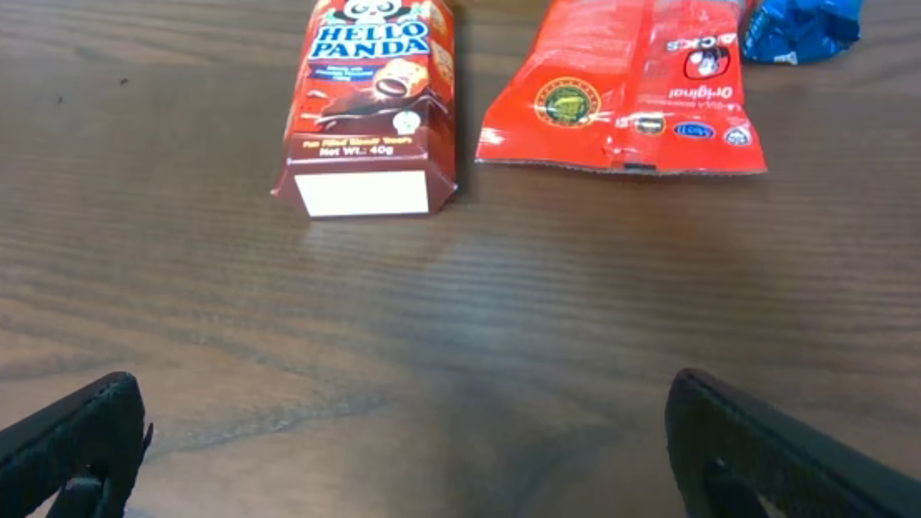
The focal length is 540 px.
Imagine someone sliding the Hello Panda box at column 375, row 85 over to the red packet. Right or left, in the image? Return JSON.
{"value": "right"}
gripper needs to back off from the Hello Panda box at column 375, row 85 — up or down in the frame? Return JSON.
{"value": "down"}
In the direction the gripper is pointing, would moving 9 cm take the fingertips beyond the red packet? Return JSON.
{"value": false}
